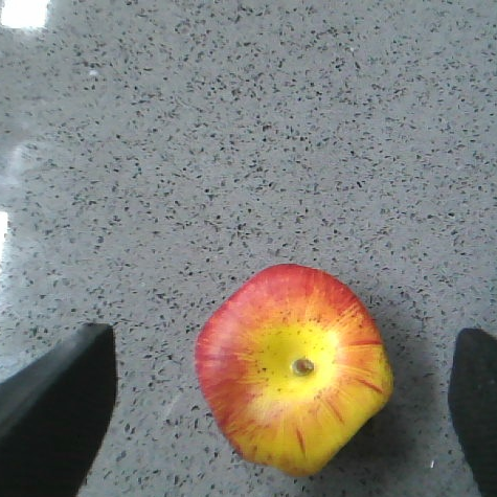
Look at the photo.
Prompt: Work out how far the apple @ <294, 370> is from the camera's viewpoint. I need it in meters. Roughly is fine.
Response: 0.17 meters

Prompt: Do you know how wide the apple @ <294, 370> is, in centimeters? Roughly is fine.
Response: 6 centimeters

